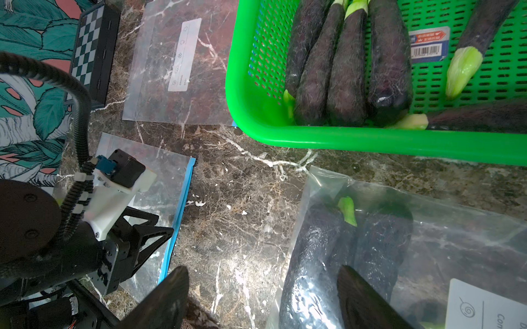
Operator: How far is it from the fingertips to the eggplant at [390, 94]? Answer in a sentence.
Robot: The distance from the fingertips to the eggplant at [390, 94] is 7.3 inches.
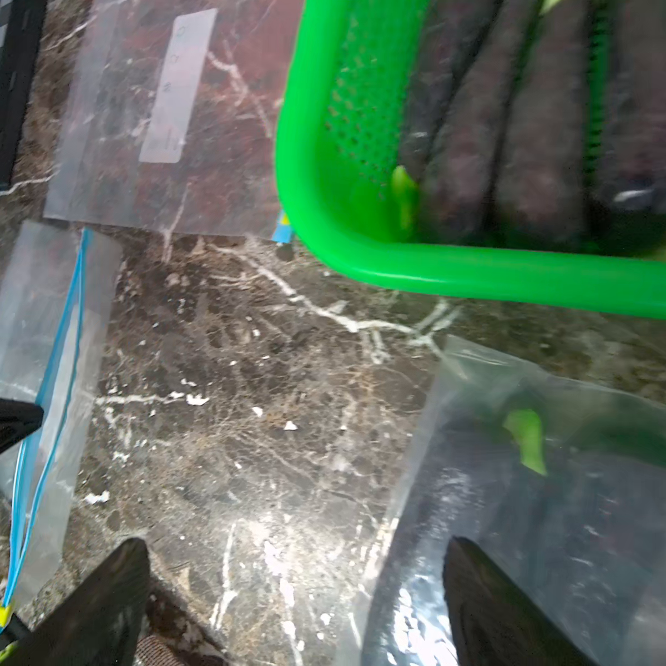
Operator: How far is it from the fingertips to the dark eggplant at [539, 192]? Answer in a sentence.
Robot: The distance from the fingertips to the dark eggplant at [539, 192] is 6.9 inches.
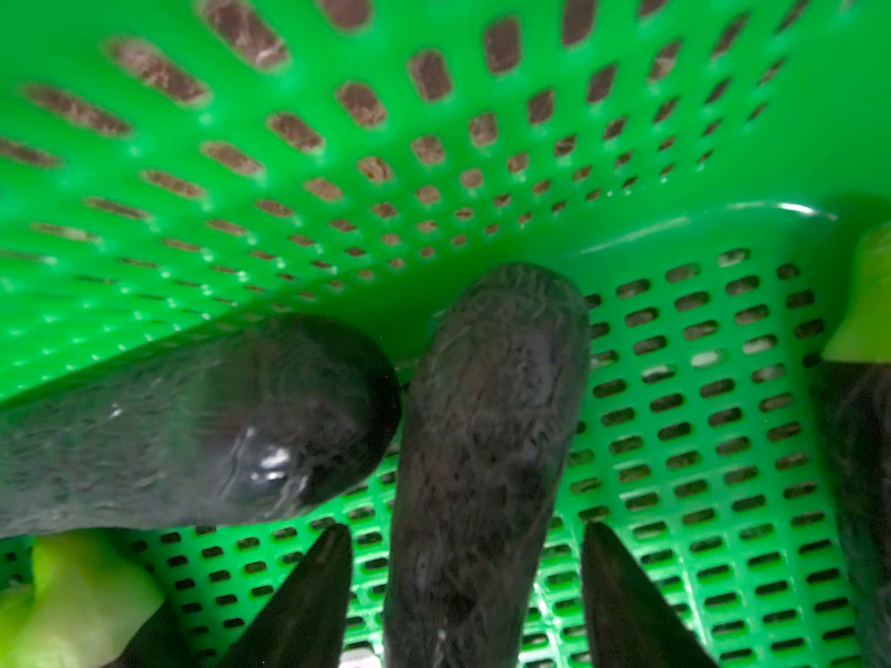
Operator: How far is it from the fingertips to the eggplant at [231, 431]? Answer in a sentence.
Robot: The distance from the fingertips to the eggplant at [231, 431] is 2.1 inches.
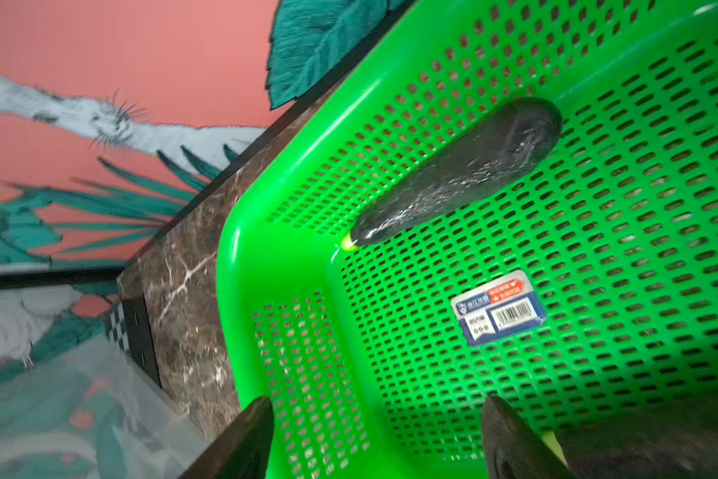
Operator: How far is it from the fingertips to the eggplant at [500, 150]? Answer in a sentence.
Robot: The distance from the fingertips to the eggplant at [500, 150] is 5.5 inches.
